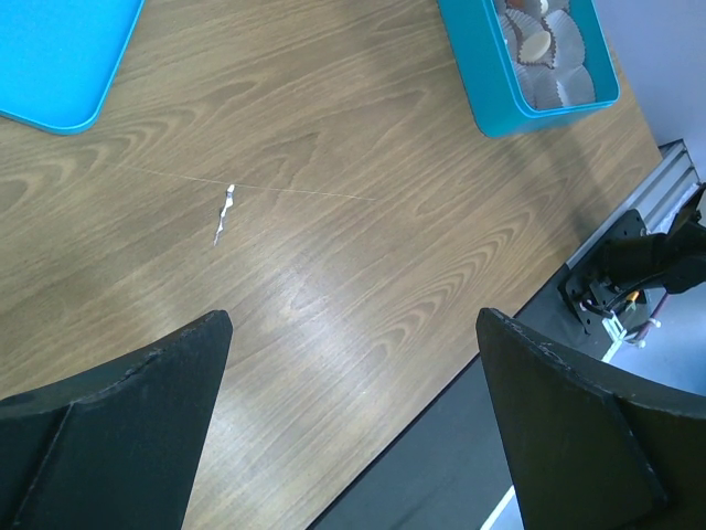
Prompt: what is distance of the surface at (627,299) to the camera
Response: approximately 0.523 meters

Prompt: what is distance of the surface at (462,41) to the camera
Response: approximately 0.437 meters

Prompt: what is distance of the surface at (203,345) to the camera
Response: approximately 0.125 meters

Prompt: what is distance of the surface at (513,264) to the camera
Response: approximately 0.451 meters

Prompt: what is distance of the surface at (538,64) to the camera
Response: approximately 0.471 meters

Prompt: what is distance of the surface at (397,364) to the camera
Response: approximately 0.366 meters

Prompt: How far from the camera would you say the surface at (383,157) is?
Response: approximately 0.389 meters

